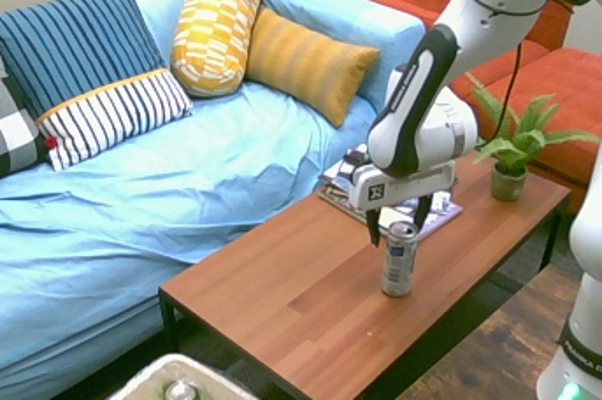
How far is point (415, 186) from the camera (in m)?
1.23
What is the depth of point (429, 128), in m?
1.03
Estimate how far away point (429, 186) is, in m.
1.25
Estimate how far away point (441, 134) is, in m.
1.03
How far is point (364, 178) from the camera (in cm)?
117.6
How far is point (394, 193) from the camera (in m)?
1.22
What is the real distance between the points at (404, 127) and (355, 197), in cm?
24.0
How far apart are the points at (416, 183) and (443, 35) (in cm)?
37.3
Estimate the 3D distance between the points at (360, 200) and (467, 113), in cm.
24.3
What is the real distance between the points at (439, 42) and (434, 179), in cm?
38.0
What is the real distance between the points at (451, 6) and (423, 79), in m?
0.10
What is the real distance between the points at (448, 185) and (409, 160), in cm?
27.5
